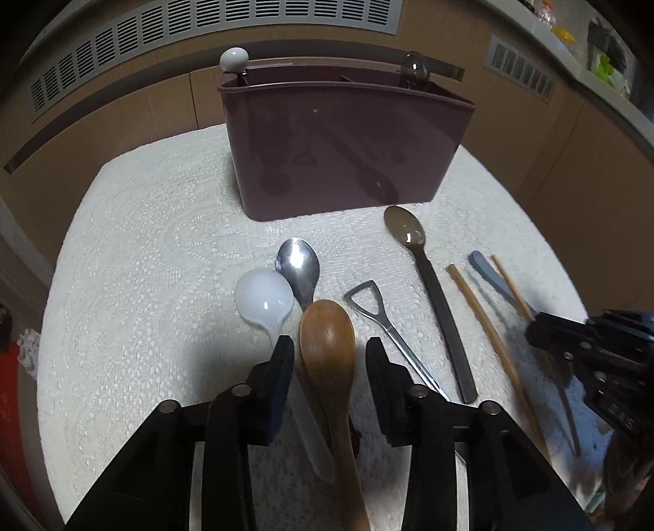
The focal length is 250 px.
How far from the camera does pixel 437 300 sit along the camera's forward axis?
15.9cm

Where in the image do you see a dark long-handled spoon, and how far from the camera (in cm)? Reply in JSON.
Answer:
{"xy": [409, 233], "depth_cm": 19.0}

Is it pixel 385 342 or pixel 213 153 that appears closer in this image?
pixel 385 342

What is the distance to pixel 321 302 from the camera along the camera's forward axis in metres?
0.132

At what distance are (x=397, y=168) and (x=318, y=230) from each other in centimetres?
7.9

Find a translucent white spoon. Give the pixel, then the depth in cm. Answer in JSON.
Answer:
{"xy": [264, 298], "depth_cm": 13.8}

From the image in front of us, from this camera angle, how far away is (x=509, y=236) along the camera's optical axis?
0.693 ft

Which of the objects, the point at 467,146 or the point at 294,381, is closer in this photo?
the point at 294,381

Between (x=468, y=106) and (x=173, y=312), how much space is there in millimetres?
254

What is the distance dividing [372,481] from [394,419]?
6.9 centimetres

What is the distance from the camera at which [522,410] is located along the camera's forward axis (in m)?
0.118

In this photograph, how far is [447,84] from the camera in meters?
0.306

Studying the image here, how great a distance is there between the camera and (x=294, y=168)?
0.153m

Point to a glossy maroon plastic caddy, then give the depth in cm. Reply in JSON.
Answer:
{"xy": [343, 151], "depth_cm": 15.2}

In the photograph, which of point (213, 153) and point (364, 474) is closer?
point (364, 474)

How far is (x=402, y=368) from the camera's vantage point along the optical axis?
91 millimetres

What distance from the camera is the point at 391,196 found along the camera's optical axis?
0.664 ft

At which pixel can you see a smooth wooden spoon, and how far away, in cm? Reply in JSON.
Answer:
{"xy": [327, 347], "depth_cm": 11.4}

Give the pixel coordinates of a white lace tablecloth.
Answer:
(155,253)

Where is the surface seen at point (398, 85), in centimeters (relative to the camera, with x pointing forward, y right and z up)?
(17.8, 6.6, 17.7)

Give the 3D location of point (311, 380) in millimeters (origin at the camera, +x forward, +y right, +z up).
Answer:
(117, -8, -51)

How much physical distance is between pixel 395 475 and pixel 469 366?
0.268 feet

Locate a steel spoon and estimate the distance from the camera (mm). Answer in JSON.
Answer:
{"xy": [299, 262], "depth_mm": 158}
